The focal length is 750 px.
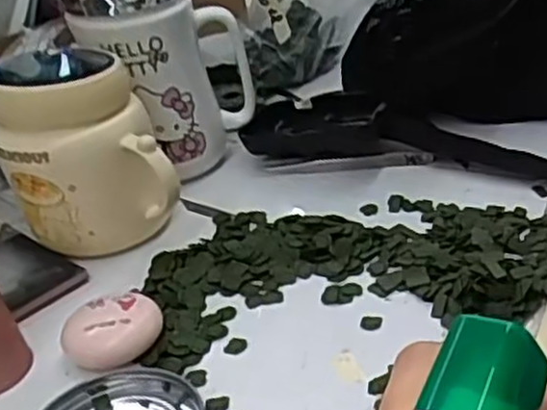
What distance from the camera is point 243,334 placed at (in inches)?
16.36

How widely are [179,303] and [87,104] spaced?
12.3 centimetres

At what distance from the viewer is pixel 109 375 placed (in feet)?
1.30

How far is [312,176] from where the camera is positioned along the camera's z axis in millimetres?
551

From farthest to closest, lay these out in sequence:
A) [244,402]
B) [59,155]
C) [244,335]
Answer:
1. [59,155]
2. [244,335]
3. [244,402]

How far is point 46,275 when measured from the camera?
48.2cm

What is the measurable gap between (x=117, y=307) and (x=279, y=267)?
0.09 meters

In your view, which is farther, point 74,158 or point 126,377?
point 74,158

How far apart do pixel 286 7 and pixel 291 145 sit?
0.836 feet

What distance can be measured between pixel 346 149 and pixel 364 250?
0.11m

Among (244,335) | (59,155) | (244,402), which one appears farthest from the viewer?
(59,155)

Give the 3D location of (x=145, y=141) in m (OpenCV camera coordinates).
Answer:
(-0.068, -0.034, 0.461)

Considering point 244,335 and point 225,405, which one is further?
point 244,335

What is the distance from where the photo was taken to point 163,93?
0.53m

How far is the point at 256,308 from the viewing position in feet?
1.42

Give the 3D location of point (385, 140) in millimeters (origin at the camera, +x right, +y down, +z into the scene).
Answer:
(81, -46, 543)

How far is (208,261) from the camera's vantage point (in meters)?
0.47

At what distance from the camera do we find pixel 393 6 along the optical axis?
1.766 ft

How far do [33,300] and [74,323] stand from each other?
0.06 meters

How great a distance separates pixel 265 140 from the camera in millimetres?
555

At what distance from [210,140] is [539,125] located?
24.4 centimetres

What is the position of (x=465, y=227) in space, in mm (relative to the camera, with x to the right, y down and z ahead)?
(118, 13, 452)
